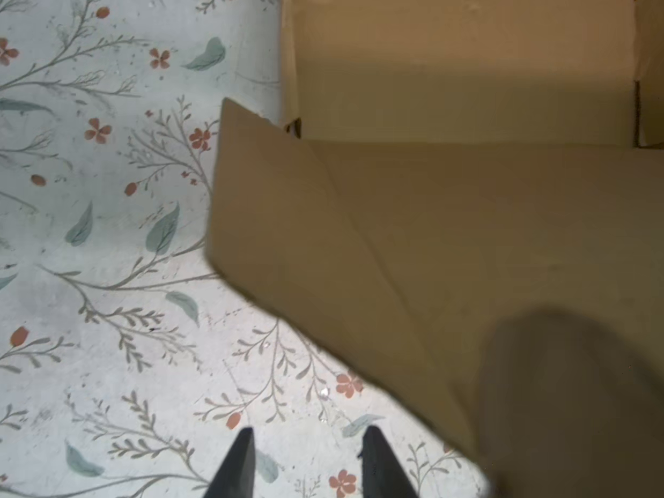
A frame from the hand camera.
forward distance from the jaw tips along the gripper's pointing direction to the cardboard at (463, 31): 22.4 centimetres
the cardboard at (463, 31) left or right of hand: right
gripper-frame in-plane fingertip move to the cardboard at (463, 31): right 11.2 centimetres; up 9.8 centimetres
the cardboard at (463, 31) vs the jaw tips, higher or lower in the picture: higher
